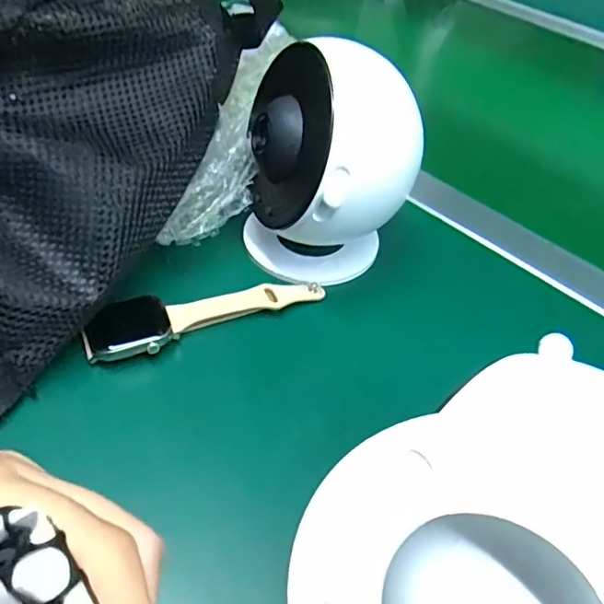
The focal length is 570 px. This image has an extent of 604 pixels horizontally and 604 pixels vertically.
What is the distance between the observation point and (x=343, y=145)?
269 mm

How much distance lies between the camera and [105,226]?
26.3cm

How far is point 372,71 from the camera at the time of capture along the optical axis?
0.286m

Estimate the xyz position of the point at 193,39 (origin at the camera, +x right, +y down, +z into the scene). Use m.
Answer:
(-0.060, -0.146, 0.315)

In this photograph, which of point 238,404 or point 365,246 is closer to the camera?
point 238,404

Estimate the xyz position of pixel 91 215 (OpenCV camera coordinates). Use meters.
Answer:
(-0.097, -0.040, 0.261)

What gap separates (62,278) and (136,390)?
0.071m

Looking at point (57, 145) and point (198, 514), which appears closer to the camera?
point (57, 145)

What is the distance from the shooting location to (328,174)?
26.9cm

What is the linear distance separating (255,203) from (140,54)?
9.8 centimetres

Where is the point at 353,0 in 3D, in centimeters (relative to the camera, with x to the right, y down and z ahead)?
(8.5, -49.9, 93.6)

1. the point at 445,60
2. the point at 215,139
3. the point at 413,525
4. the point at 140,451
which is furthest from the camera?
the point at 445,60

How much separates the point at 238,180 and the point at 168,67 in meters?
0.070

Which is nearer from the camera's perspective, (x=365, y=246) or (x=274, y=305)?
(x=274, y=305)

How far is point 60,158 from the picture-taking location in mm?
250

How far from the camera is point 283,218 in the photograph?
0.305 metres

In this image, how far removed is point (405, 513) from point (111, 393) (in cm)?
20.7

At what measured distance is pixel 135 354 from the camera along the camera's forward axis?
11.18 inches

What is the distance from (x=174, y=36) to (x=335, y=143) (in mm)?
116

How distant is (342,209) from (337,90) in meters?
0.056

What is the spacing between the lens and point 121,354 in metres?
0.281

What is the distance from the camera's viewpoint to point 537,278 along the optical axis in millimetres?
367

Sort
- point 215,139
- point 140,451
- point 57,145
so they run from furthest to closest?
point 215,139
point 140,451
point 57,145
